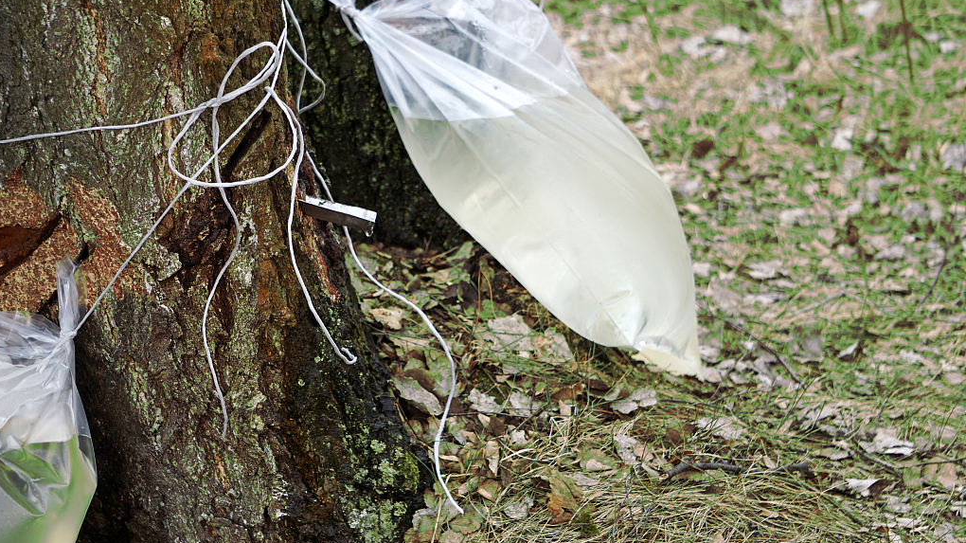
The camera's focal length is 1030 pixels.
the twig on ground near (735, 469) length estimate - 13.3 centimetres
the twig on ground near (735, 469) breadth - 0.6 centimetres
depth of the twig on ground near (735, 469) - 91.5 centimetres
